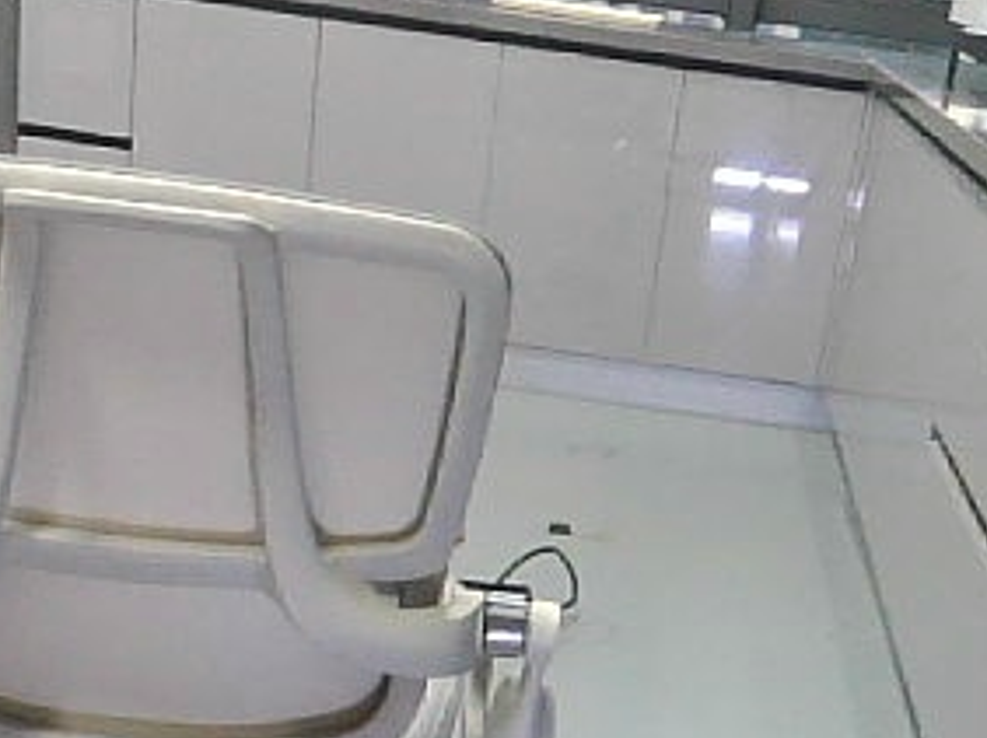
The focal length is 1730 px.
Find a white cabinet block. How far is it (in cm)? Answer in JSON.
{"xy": [229, 75], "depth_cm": 381.1}
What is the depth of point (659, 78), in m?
3.761
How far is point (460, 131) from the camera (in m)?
3.827
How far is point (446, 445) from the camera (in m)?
1.119
